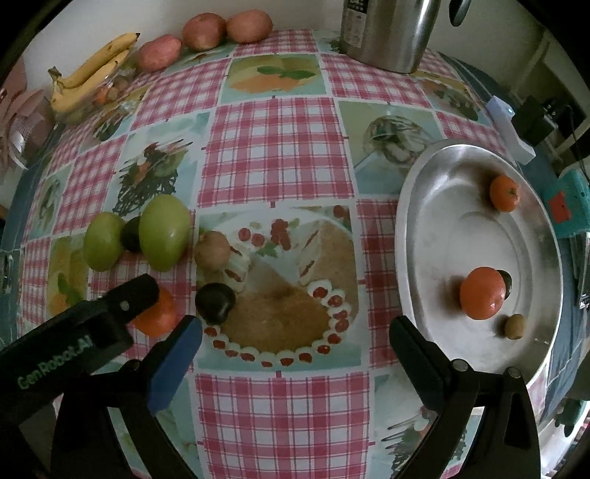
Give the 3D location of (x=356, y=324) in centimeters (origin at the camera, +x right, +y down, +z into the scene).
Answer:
(4.2, 4.8, 14.4)

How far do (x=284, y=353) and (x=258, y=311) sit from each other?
0.034m

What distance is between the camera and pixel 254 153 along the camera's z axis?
17.8 cm

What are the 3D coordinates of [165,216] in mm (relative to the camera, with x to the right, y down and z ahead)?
(-85, -25, 132)

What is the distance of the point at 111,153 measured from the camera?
192 millimetres

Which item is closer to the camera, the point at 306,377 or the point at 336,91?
the point at 306,377

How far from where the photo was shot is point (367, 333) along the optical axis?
0.142 m

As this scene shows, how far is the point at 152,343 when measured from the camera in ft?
0.464

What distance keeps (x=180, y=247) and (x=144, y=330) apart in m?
0.063

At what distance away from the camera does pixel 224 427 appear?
12.4cm

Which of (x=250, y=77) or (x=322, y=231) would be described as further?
(x=250, y=77)

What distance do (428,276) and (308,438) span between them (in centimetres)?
14.8

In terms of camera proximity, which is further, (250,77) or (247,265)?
(250,77)

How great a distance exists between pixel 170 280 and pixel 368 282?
146 mm

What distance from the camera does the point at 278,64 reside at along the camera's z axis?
0.214m

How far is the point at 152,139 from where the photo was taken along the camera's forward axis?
0.191 metres

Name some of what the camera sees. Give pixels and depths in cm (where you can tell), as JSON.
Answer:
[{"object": "steel plate", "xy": [416, 220], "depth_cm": 15.3}, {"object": "kiwi", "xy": [213, 250], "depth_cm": 13.7}, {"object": "dark plum", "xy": [215, 303], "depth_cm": 13.3}, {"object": "orange", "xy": [157, 313], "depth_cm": 12.3}, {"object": "teal box", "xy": [568, 206]}, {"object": "steel kettle", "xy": [390, 33]}]

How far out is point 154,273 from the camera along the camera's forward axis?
0.156 meters
